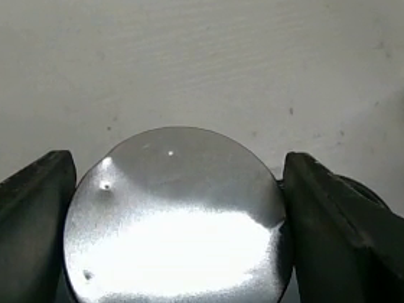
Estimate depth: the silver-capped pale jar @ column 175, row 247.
139 millimetres
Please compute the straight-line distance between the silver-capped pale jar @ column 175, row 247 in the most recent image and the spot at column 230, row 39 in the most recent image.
216 millimetres
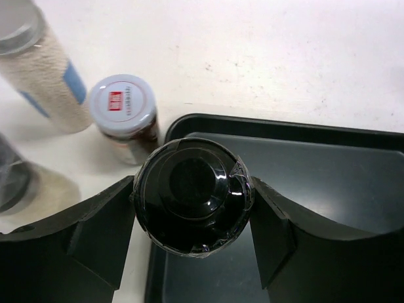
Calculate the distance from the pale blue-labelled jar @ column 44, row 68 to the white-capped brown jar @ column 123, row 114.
80 millimetres
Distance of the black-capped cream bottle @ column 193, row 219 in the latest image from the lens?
113 millimetres
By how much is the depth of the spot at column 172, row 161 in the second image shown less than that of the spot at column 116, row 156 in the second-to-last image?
27 millimetres
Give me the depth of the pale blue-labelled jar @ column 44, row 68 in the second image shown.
222 millimetres
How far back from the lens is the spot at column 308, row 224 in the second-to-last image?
128 millimetres
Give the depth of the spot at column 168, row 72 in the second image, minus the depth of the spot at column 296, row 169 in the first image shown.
228 millimetres
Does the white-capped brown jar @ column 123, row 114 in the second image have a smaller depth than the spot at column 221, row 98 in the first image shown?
yes
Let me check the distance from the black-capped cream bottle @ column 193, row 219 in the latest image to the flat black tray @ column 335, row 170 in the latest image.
275 millimetres
